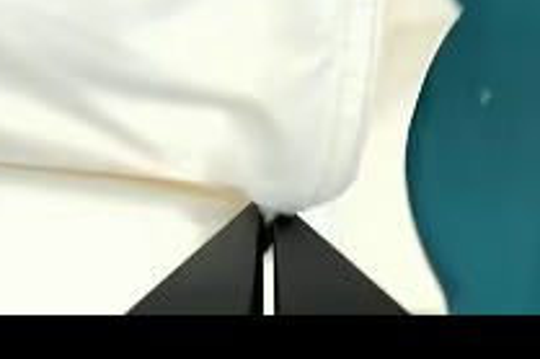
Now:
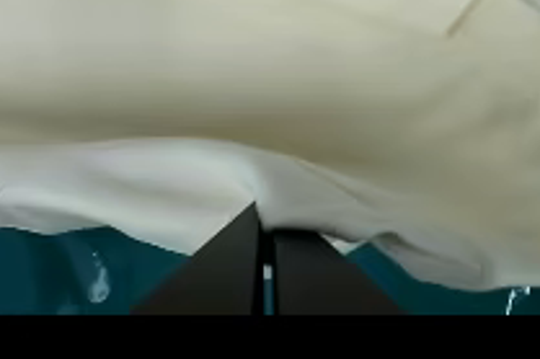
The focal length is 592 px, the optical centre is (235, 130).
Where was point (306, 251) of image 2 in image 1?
on the gripper
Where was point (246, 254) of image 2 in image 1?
on the gripper
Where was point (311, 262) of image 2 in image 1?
on the gripper
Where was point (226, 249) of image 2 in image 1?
on the gripper
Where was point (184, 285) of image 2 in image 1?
on the gripper
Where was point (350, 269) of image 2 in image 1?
on the gripper
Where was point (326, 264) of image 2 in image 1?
on the gripper
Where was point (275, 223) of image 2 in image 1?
on the gripper
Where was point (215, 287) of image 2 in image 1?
on the gripper
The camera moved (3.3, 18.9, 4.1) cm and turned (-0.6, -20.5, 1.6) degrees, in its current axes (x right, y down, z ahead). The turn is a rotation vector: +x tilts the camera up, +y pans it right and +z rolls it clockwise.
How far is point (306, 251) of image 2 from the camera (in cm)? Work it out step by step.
Match in image 1: it moves with the camera, so can't triangulate
Depth ≈ 13.0 cm
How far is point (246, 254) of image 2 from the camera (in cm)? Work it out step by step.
Match in image 1: it moves with the camera, so can't triangulate
Depth ≈ 12.8 cm
